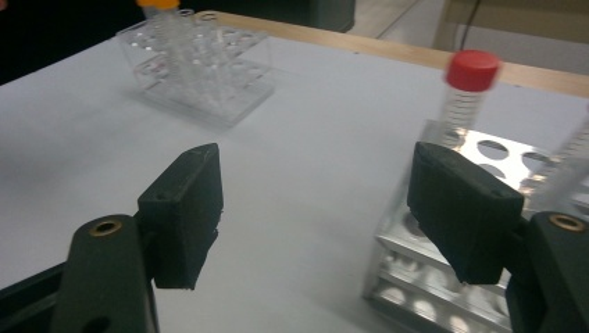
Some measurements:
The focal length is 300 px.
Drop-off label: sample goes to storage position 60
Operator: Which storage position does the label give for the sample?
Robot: Position 60
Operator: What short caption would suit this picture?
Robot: Two tube racks on a table
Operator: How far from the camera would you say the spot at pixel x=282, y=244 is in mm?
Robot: 223
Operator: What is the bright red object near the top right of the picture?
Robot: It is the red cap of a clear plastic tube.
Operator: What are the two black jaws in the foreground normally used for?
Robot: Gripping objects
